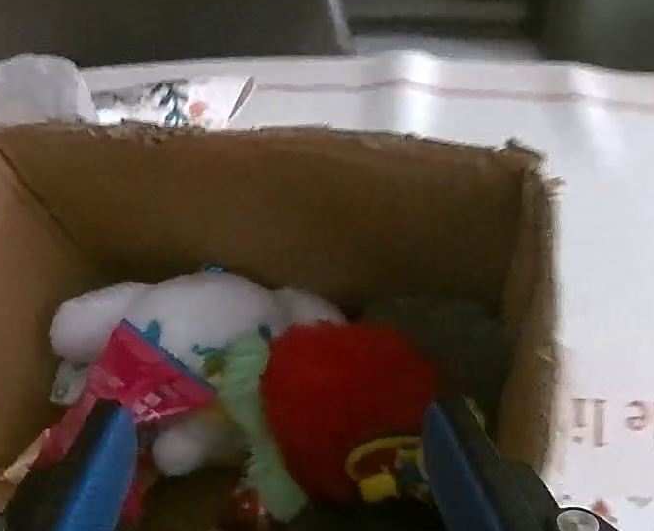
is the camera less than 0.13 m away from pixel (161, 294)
nope
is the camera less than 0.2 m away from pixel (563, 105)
nope
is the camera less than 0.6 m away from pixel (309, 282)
yep
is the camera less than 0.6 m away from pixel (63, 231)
yep
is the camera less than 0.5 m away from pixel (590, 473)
yep
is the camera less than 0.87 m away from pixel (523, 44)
nope
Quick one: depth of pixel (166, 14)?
approximately 0.445 m
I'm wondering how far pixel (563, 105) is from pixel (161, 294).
approximately 0.297 m
